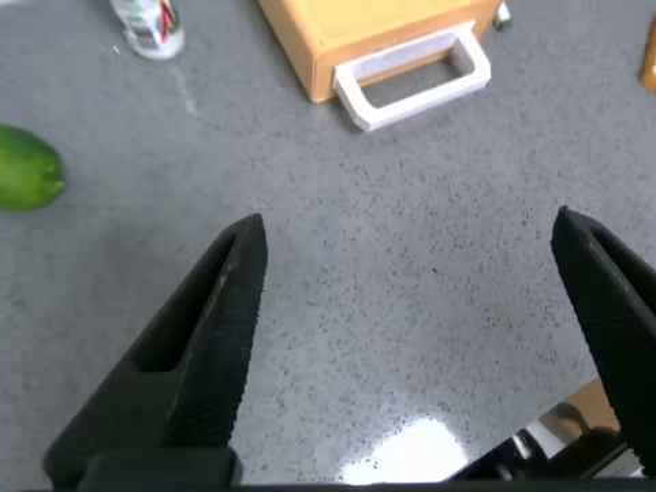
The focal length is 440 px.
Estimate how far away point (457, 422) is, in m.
0.38
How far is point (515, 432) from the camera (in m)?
0.38
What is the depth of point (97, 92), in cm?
39.3
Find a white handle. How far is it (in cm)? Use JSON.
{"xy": [457, 38], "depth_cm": 42.7}
